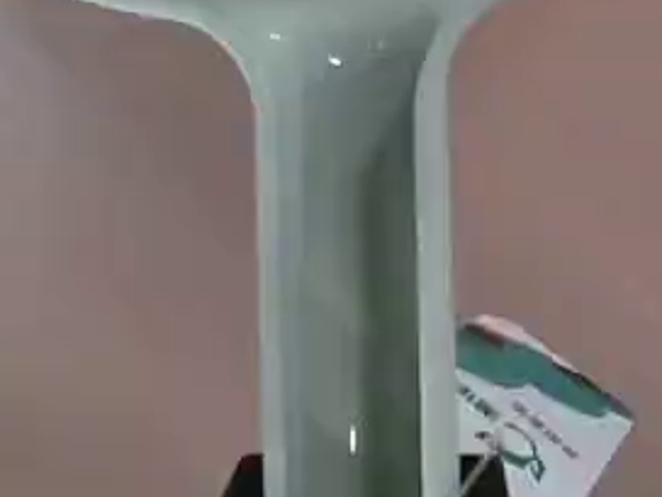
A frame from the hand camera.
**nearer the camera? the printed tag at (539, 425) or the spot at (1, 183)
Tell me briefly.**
The printed tag at (539, 425), I think.

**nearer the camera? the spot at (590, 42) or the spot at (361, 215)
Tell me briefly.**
The spot at (361, 215), I think.

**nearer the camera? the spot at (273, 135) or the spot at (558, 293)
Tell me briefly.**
The spot at (273, 135), I think.

